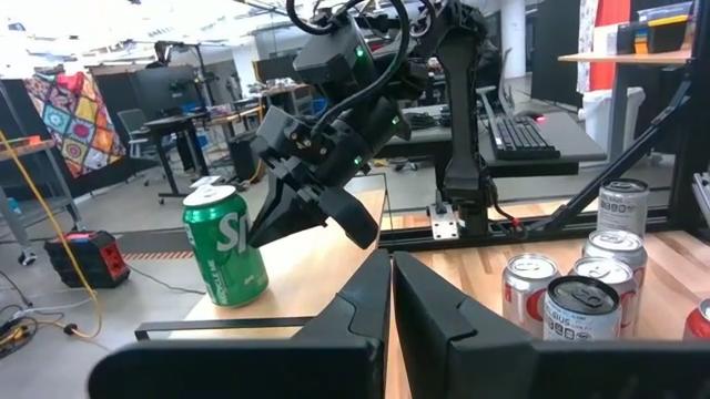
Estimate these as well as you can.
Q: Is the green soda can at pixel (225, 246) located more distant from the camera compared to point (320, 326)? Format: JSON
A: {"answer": true}
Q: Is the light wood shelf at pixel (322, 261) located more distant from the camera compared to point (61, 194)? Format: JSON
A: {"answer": false}
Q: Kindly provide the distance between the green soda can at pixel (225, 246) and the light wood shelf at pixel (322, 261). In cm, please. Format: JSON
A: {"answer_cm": 13.2}
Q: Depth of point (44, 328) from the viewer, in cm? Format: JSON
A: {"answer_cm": 221.0}
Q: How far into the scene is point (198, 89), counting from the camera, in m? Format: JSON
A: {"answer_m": 4.032}
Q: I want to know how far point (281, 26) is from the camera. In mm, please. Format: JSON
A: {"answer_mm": 5316}
